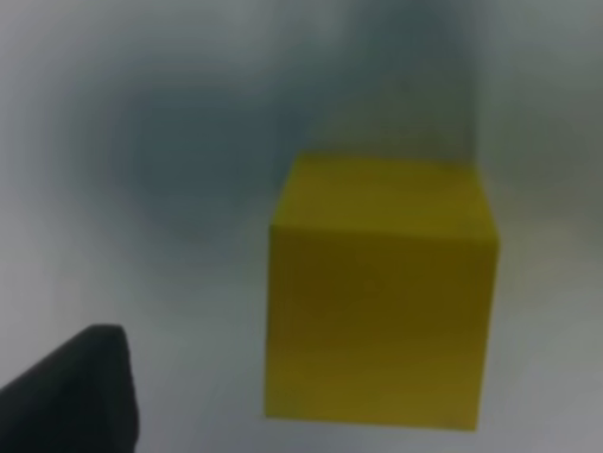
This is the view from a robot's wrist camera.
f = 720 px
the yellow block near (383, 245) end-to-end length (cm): 6
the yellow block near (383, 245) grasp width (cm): 4
